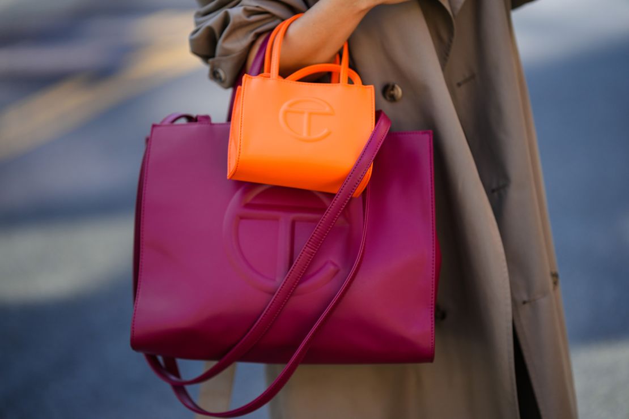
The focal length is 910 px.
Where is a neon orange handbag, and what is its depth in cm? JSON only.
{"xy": [300, 124], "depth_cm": 119.2}
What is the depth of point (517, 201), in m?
1.33
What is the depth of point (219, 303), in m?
1.22
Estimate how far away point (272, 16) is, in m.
1.31
